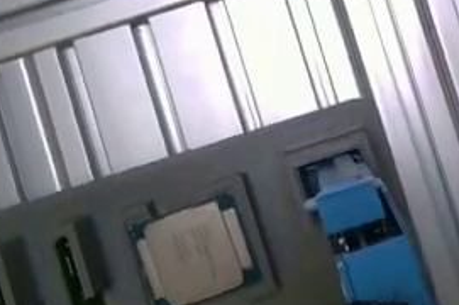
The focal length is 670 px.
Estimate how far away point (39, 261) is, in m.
0.318
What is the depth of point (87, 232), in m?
0.308
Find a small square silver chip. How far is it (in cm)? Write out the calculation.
Position in the image: (197, 256)
Opposite edges: (144, 271), (245, 235)
Span in the image = √((245 − 144)² + (271 − 235)²) = 107 px
Physical span ≈ 4.9 cm
Depth = focal length × physical span ÷ span in the image = 670 × 4.9 ÷ 107 = 30.7 cm
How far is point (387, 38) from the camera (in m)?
0.334
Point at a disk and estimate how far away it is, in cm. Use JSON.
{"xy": [371, 256], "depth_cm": 16.9}
